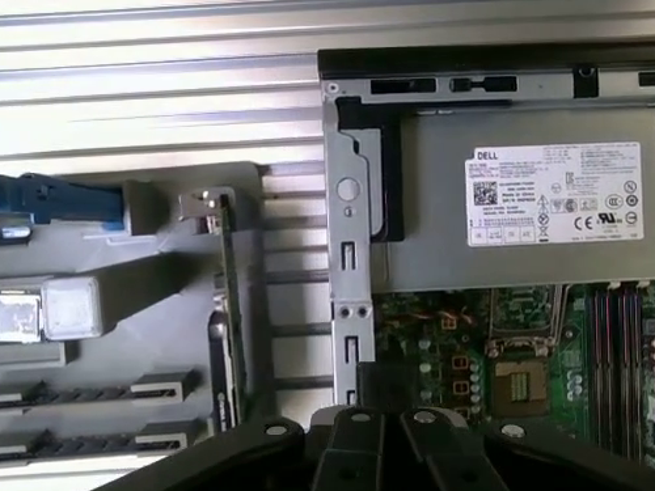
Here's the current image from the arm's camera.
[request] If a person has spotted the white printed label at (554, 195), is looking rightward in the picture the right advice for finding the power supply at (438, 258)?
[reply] no
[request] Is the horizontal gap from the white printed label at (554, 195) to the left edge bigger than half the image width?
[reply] yes
